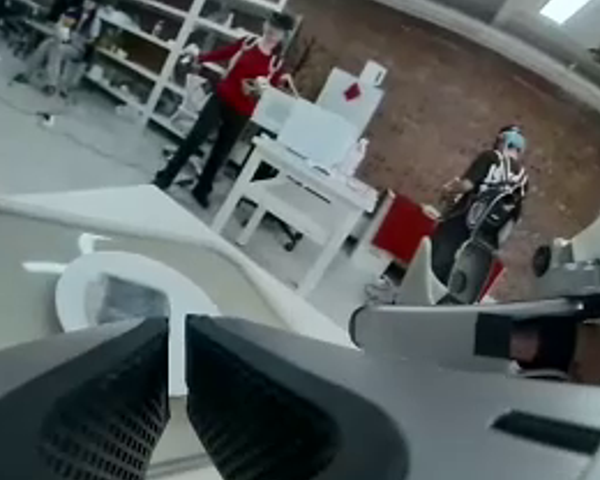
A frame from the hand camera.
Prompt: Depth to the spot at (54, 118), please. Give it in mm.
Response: 2300 millimeters.

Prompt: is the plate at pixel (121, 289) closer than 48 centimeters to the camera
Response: Yes.

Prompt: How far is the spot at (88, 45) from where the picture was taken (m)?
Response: 3.164 meters.

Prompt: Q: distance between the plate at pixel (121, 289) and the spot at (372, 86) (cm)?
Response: 336.5 centimeters.

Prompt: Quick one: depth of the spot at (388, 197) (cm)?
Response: 339.6 centimeters.

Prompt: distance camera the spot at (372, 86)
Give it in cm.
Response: 317.2 centimeters.

